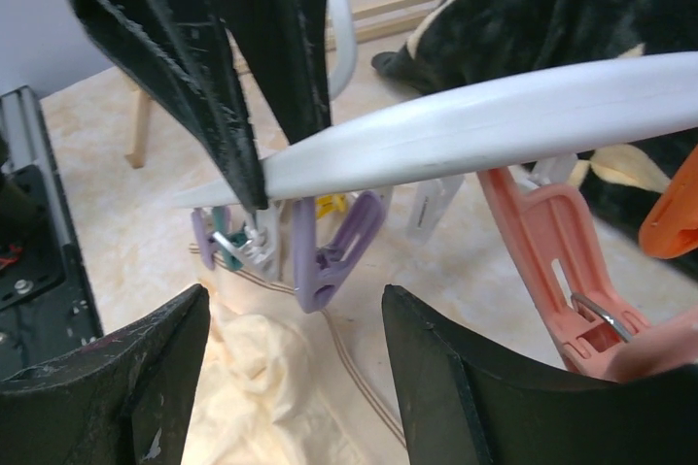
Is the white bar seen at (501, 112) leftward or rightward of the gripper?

Right for the white bar seen at (501, 112).

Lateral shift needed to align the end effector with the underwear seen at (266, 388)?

Something like 2.5 cm left.

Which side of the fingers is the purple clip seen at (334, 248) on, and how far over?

That's 1.4 cm right.

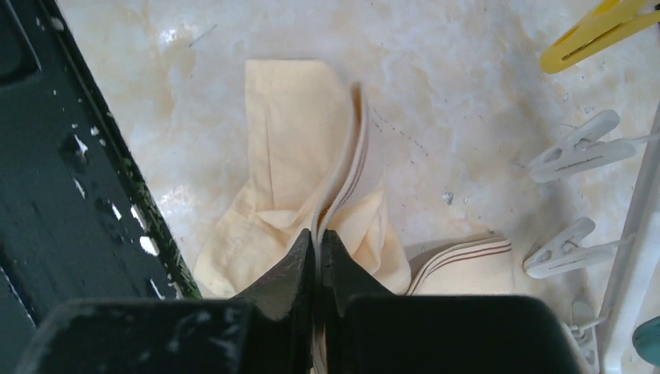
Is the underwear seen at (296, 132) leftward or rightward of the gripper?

Left for the underwear seen at (296, 132).

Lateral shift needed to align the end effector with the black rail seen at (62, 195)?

Something like 12.7 cm left.

